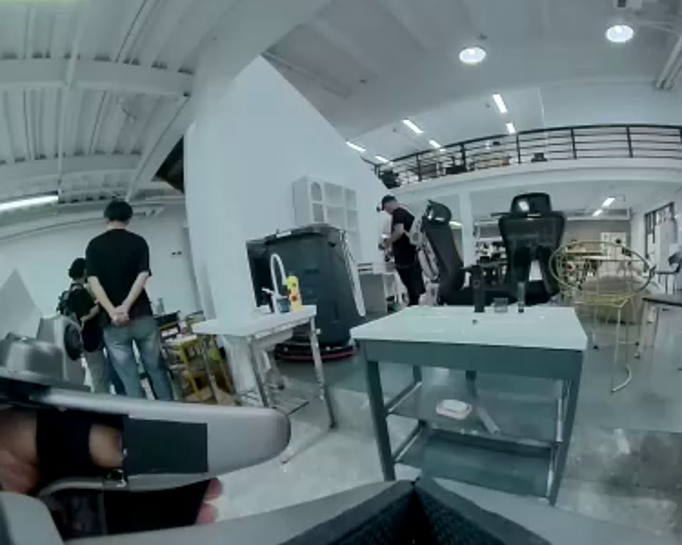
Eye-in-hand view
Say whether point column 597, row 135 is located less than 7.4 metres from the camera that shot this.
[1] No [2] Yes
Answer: [2]
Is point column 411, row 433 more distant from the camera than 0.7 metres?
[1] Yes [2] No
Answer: [1]
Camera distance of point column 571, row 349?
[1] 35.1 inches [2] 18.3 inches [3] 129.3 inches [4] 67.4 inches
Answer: [2]
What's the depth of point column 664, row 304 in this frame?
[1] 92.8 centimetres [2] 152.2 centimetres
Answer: [1]
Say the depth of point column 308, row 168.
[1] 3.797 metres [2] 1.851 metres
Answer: [1]
